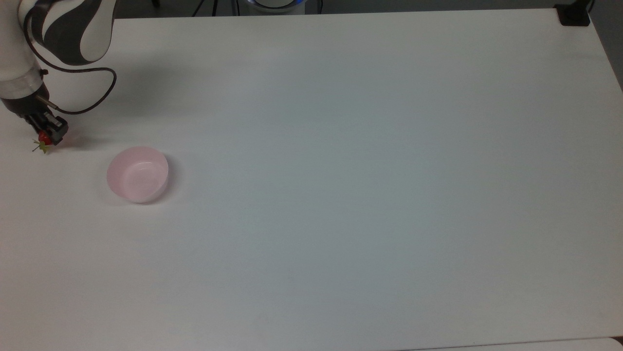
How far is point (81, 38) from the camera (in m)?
0.66
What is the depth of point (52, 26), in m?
0.65
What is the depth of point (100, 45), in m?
0.69
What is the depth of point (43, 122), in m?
0.82
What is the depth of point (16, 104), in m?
0.75
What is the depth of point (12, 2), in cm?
64.0
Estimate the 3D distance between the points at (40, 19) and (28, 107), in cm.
18.3
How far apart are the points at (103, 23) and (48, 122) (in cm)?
28.1
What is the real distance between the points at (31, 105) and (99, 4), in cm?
23.9
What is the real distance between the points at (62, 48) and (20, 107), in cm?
17.8
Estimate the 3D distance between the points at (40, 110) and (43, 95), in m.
0.03
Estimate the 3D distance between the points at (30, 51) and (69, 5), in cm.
12.3
